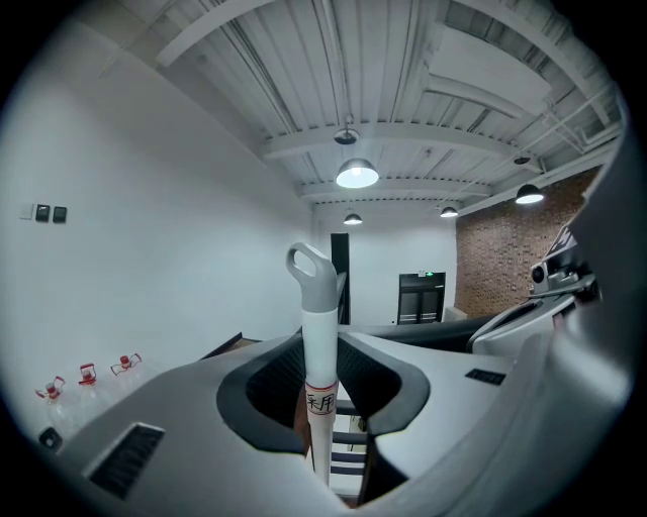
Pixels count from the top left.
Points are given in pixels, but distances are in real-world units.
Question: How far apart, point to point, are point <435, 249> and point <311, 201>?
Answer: 5.42 metres

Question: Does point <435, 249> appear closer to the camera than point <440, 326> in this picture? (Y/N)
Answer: N

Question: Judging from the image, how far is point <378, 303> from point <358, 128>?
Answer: 5.89 metres

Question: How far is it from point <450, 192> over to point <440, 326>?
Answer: 5.27 metres

